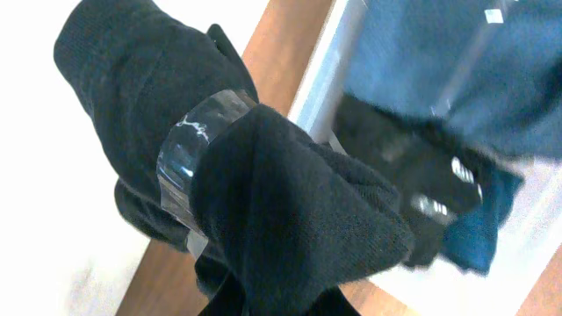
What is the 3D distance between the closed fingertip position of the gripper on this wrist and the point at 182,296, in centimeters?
61.6

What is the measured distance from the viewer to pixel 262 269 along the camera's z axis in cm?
7.1

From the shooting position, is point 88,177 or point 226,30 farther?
point 226,30

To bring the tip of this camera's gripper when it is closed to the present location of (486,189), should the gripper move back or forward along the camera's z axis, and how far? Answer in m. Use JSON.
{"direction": "forward", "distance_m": 0.191}

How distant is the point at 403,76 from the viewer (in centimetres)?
31.9

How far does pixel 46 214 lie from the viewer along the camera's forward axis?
1.369ft

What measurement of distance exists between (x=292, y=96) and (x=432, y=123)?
9.51 inches

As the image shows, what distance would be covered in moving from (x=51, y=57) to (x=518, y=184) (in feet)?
1.768

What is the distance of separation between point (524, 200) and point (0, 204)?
0.638 meters

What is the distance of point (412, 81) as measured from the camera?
0.318 meters

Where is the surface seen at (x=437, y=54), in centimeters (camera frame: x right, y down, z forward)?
(16.6, -11.1, 30.3)

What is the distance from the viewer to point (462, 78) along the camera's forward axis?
0.983 ft

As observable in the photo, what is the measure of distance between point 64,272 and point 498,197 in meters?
0.669

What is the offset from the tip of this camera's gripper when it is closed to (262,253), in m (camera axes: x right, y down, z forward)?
(-0.004, -0.010, -0.022)

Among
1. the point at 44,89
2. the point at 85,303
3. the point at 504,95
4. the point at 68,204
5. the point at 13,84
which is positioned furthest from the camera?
the point at 85,303

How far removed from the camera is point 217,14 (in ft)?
1.507

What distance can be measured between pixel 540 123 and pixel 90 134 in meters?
0.530

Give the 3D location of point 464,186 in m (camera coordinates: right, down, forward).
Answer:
(0.176, 0.027, 0.273)

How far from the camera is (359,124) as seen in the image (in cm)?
34.3

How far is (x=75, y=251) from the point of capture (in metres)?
0.495

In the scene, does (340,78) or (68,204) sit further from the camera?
(68,204)

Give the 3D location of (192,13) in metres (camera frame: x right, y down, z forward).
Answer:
(-0.135, -0.218, 0.425)

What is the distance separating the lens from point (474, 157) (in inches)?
11.96

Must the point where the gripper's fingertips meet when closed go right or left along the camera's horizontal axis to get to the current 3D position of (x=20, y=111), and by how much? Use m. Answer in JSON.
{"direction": "left", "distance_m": 0.299}

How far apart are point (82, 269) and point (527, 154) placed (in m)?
0.698

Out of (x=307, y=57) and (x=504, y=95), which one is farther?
(x=307, y=57)

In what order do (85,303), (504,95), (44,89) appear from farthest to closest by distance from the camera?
(85,303), (44,89), (504,95)
